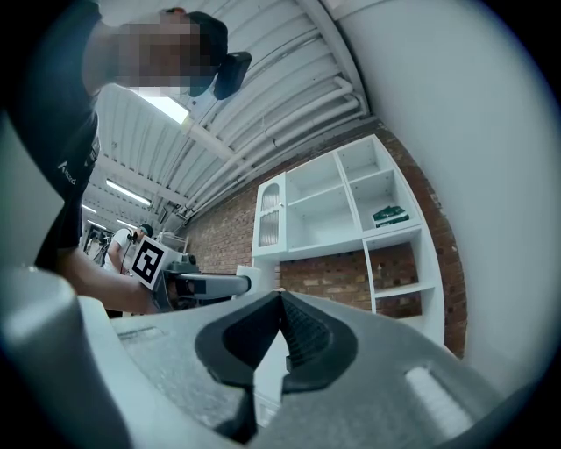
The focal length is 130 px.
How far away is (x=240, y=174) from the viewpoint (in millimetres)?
1996

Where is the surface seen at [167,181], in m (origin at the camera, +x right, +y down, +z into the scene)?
(-2.656, -0.979, 2.467)

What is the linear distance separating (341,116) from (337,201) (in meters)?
1.089

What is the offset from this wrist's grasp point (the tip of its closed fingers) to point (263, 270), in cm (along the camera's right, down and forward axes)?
(-12.9, 31.1, 86.4)

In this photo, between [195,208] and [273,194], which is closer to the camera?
[273,194]

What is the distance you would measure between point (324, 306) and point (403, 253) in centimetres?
93.9

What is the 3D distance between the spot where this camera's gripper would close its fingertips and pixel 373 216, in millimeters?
680

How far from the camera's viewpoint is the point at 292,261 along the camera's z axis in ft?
3.661

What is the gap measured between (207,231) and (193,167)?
1310 millimetres

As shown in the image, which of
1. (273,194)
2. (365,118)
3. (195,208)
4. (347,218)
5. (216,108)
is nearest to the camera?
(347,218)

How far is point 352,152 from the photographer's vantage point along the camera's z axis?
0.835 m

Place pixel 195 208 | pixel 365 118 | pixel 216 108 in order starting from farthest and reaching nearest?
1. pixel 195 208
2. pixel 216 108
3. pixel 365 118

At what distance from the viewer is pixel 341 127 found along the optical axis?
1.299 metres

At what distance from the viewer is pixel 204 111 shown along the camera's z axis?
133.0 centimetres

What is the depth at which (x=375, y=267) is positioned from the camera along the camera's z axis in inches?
28.64

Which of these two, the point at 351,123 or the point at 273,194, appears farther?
the point at 351,123

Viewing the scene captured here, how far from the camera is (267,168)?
6.121ft

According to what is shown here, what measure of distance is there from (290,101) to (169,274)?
2006 mm

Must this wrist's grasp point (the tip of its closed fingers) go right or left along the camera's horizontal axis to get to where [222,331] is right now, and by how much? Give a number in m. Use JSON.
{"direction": "left", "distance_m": 0.021}

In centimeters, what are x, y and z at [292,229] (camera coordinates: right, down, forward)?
(7.6, 4.5, 90.5)

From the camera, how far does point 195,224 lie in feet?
10.149

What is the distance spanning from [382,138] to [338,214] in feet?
3.184

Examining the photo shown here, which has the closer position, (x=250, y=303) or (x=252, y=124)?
(x=250, y=303)

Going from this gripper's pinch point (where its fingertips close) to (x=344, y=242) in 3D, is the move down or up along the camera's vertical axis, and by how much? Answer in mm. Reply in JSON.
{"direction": "down", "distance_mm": 46}

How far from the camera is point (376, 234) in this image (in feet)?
1.745

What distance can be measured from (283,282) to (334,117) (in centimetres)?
176.4

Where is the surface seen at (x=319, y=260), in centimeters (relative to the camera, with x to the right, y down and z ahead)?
(29.3, 29.2, 97.5)
